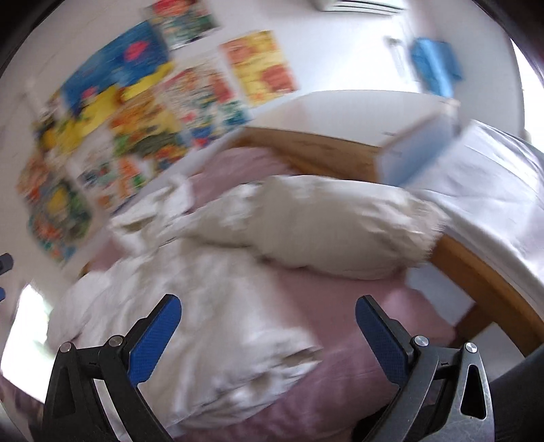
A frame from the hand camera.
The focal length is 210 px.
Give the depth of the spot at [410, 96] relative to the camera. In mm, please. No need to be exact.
around 356 mm
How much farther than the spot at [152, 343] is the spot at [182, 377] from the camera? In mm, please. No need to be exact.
around 108 mm
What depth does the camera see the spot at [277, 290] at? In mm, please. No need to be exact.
around 240 mm
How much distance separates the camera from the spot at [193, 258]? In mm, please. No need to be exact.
around 369 mm
